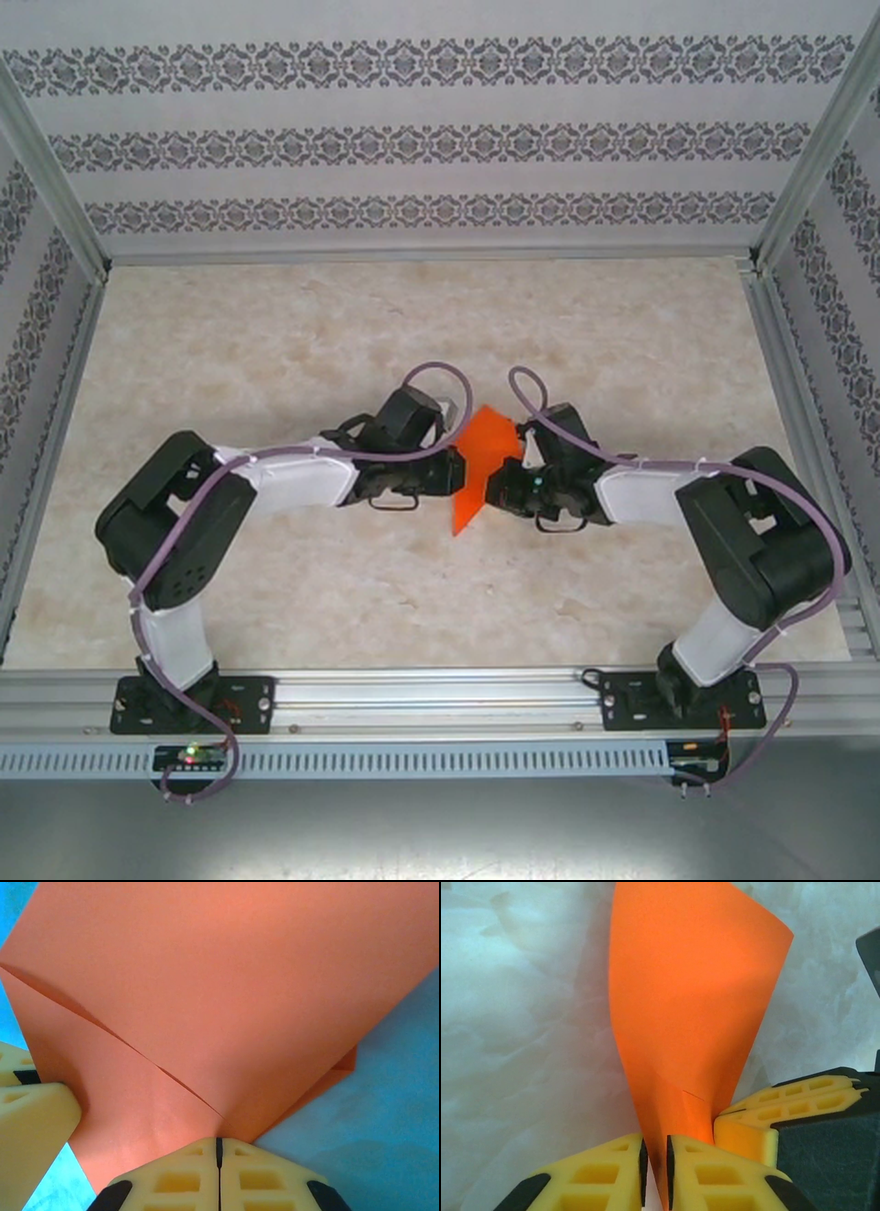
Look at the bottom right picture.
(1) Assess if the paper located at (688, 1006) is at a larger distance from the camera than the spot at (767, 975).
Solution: No
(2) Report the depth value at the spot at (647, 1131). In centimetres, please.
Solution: Approximately 11.1 cm
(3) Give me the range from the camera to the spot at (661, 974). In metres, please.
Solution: Approximately 0.127 m
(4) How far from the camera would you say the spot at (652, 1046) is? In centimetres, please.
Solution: Approximately 12.4 cm
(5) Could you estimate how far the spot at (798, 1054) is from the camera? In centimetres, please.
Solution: Approximately 17.5 cm
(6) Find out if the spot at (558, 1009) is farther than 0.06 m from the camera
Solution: Yes
